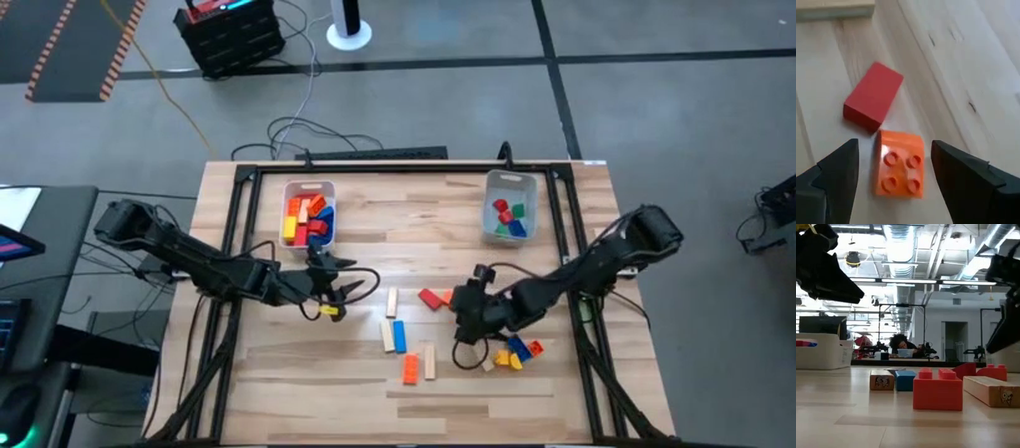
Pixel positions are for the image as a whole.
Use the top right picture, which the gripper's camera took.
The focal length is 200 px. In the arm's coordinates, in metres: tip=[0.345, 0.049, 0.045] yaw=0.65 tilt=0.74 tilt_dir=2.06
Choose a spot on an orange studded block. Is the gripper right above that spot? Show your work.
Orange studded block: pixel (901, 165)
Where the gripper would land: (888, 155)
Error right in the picture: about 0.009 m
Error up in the picture: about -0.006 m
Picture right, in the arm's axes = (cos(yaw), sin(yaw)) = (cos(0.65), sin(0.65)) = (0.796, 0.605)
Picture up, in the arm's axes = (-sin(yaw), cos(yaw)) = (-0.605, 0.796)
Move = error right * picture right + error up * picture up = 0.009 * (0.796, 0.605) + (-0.006) * (-0.605, 0.796) = (0.011, 0.001) m
Goal = tip + move = (0.345, 0.049) + (0.011, 0.001) = (0.356, 0.050) m
Distance to move = sqrt(0.011^2 + 0.001^2) = 0.011 m
Lined up (within 0.02 m)? 0.011 < 0.02, so yes
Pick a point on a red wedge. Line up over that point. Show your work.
Red wedge: pixel (872, 96)
Where the gripper would land: (888, 155)
Error right in the picture: about -0.011 m
Error up in the picture: about 0.043 m
Picture right, in the arm's axes = (cos(yaw), sin(yaw)) = (cos(0.65), sin(0.65)) = (0.796, 0.605)
Picture up, in the arm's axes = (-sin(yaw), cos(yaw)) = (-0.605, 0.796)
Move = error right * picture right + error up * picture up = -0.011 * (0.796, 0.605) + 0.043 * (-0.605, 0.796) = (-0.035, 0.028) m
Goal = tip + move = (0.345, 0.049) + (-0.035, 0.028) = (0.310, 0.077) m
Distance to move = sqrt((-0.035)^2 + 0.028^2) = 0.045 m
Lined up to begin with (within 0.02 m)? 0.045 >= 0.02, so no
